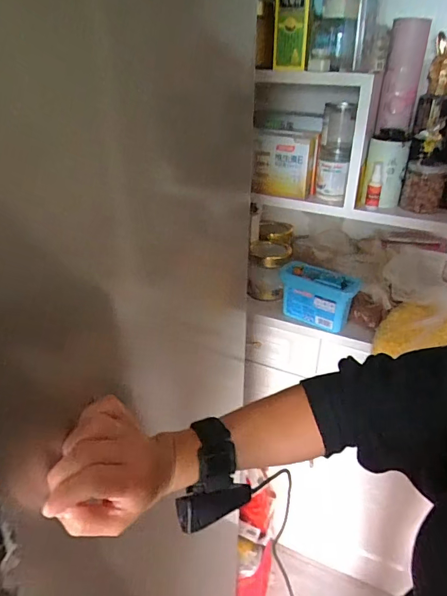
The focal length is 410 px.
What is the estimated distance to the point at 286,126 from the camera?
3.055ft

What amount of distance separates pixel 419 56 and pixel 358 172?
0.266 m

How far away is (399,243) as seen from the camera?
937 mm

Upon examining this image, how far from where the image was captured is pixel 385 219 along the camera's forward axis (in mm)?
851

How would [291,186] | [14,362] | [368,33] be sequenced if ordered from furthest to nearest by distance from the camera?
[14,362]
[291,186]
[368,33]

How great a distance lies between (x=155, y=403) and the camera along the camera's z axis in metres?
1.299

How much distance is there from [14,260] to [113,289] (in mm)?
273

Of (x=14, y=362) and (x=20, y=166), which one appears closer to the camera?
(x=20, y=166)

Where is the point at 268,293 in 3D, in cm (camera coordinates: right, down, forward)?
(11.5, -1.2, 102.2)

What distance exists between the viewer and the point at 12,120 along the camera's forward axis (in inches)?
33.31

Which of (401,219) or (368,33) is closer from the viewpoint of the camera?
(368,33)

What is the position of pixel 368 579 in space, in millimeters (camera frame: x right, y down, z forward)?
(446, 861, 1275)

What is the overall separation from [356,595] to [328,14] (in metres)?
1.532

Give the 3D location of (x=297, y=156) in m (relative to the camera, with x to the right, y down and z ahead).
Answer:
(0.162, -0.310, 0.873)

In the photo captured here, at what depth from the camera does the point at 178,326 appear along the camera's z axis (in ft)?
3.633

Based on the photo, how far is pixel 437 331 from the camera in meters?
0.827

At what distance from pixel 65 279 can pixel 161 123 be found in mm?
527

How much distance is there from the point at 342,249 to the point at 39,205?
79.6cm

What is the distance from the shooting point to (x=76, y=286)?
123.0cm

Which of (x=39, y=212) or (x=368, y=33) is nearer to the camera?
(x=368, y=33)

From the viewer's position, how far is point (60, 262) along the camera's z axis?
3.924 feet

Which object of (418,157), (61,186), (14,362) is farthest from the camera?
(14,362)

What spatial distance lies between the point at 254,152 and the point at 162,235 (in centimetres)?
39.1
